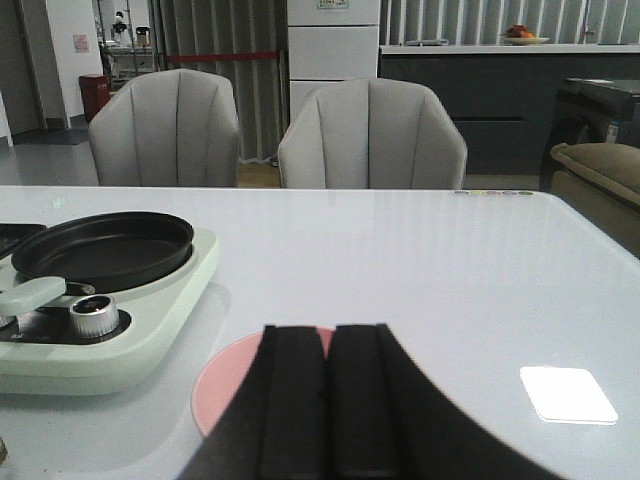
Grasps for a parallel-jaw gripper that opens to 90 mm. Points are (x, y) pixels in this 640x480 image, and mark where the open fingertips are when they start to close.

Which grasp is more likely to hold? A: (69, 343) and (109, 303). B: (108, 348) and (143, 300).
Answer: A

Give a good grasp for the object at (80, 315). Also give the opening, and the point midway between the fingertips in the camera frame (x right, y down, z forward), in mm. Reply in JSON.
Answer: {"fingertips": [[54, 331], [132, 313]], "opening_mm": 55, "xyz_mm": [-172, 73, 385]}

